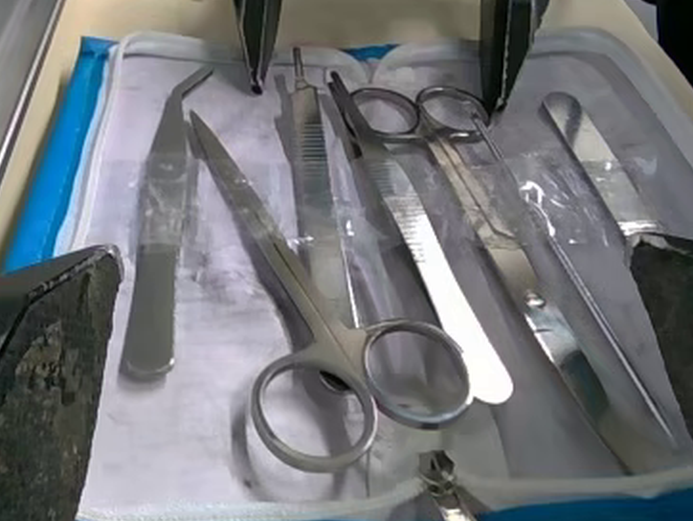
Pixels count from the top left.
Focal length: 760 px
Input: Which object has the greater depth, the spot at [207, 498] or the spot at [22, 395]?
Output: spot at [207, 498]
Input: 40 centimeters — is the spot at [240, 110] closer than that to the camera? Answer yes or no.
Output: yes
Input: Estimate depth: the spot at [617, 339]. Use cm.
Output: 16.8
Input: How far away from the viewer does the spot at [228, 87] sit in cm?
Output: 22.9
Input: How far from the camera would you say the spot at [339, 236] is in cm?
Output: 18.5
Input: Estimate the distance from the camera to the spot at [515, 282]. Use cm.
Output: 17.8
